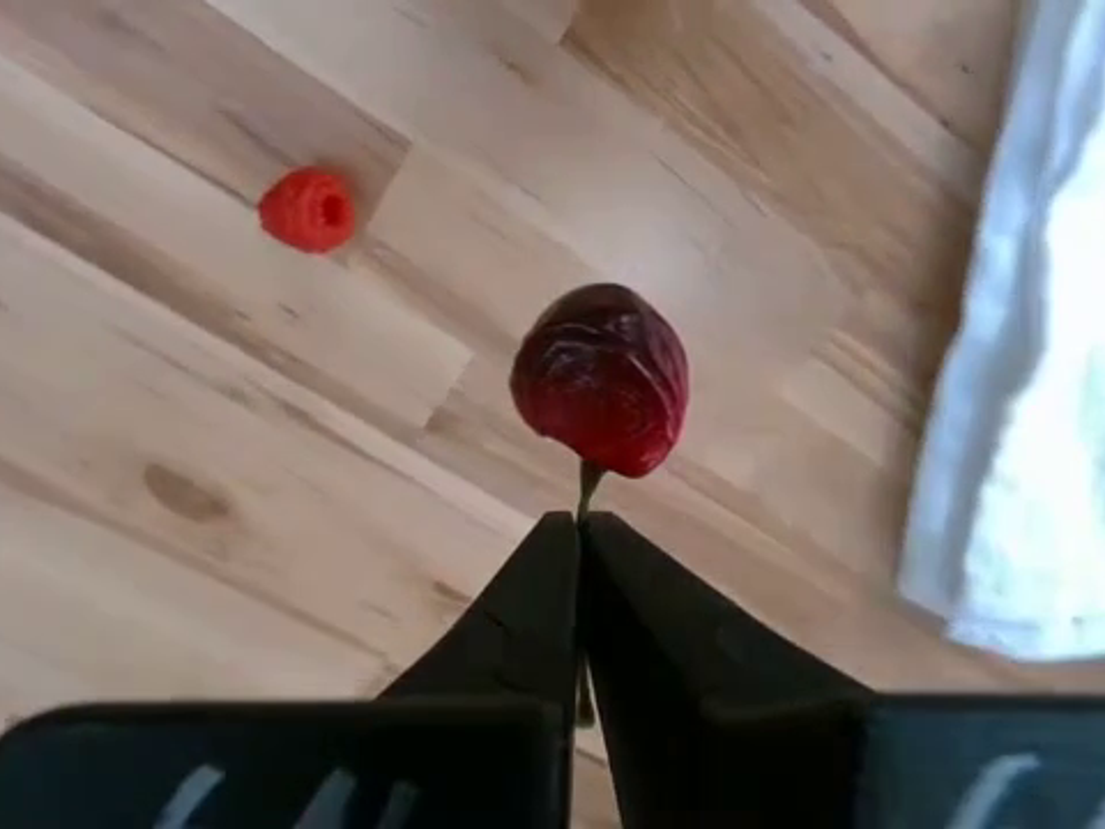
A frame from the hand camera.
I need the width of the small red berry. (in centimeters)
2.7
What is the Euclidean distance between the dark red fruit seen at (x=599, y=378) and the small red berry seen at (x=311, y=208), in centimeters?
13.1
